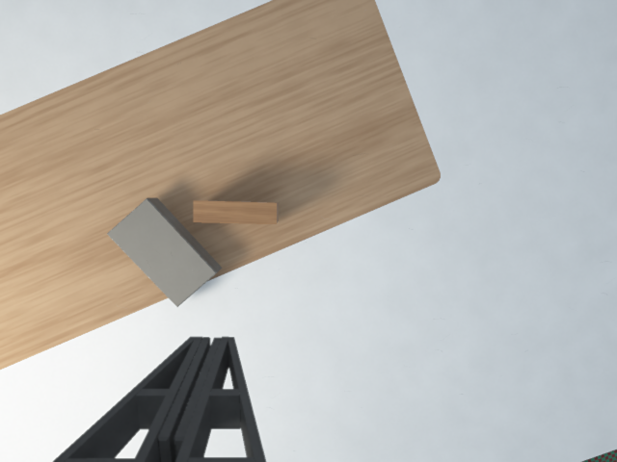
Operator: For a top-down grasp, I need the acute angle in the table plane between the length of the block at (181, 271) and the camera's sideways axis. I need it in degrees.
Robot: 49
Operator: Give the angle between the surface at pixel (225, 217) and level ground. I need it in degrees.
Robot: 0
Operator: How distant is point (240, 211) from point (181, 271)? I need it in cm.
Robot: 8.9
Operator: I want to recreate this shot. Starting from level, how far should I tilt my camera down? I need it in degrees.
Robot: 84
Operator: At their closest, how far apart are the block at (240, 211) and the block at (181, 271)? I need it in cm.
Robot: 2.2
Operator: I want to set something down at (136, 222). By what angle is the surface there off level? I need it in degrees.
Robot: 0
